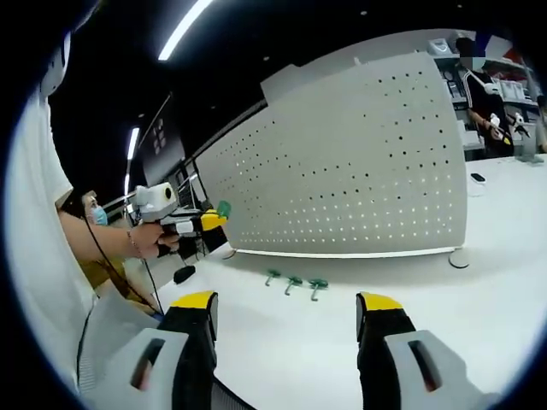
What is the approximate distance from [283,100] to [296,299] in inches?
15.70

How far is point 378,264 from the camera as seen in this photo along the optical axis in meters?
0.324

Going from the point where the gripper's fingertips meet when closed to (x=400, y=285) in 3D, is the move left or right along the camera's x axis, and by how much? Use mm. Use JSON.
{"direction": "right", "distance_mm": 188}

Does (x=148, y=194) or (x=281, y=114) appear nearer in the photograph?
(x=148, y=194)

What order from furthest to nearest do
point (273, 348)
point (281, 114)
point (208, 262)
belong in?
point (208, 262)
point (281, 114)
point (273, 348)

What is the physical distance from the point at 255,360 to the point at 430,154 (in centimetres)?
42.7

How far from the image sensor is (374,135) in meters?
0.260

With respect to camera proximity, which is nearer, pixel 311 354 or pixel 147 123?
pixel 311 354

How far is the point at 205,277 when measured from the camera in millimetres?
524

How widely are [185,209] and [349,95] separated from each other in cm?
39.9

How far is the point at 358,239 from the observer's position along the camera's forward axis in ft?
1.170

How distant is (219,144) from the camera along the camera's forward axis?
1.564ft

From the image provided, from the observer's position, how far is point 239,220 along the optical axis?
56.1 cm

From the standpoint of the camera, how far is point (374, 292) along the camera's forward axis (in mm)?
259

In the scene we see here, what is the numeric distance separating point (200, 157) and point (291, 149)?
1.200ft

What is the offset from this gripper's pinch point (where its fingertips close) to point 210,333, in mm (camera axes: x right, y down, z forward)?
(-50, 10, -54)

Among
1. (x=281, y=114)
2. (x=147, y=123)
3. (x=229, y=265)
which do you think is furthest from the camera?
(x=147, y=123)

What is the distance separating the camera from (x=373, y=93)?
0.227 metres

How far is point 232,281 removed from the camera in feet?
1.498

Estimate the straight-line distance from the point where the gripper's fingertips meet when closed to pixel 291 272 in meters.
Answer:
0.300

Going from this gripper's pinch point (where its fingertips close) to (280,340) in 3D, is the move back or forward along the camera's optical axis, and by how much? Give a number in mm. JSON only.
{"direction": "forward", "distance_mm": 104}

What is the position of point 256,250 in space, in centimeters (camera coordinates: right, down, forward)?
(-8.7, 13.2, 57.5)

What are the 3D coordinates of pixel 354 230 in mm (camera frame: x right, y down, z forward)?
(146, 42, 354)

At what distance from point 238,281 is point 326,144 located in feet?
1.297

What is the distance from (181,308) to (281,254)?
445 mm

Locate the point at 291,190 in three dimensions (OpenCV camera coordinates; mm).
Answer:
(17, -43, 405)

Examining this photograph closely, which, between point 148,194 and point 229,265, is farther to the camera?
point 229,265
